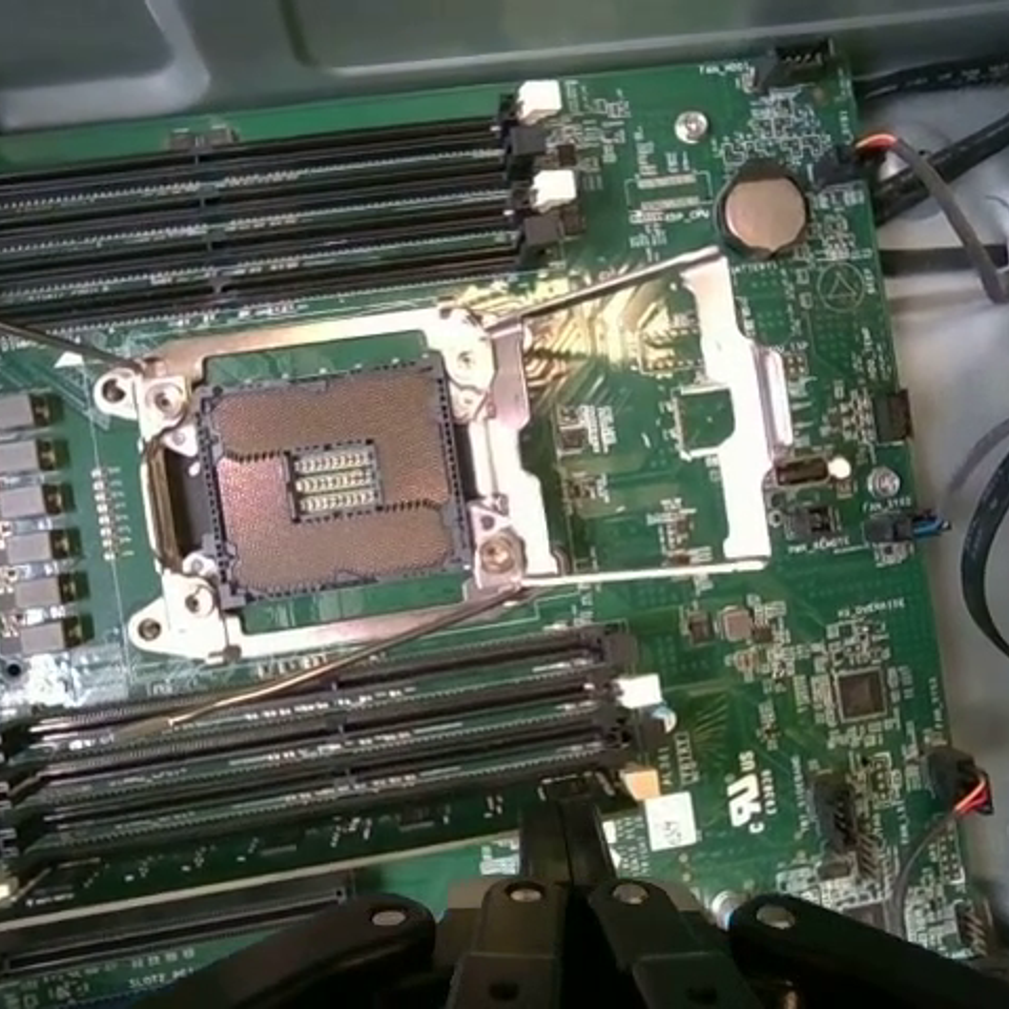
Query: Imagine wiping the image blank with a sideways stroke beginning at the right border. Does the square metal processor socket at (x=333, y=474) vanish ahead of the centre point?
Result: No.
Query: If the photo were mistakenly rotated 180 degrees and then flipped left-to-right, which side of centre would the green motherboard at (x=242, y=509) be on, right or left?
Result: Left.
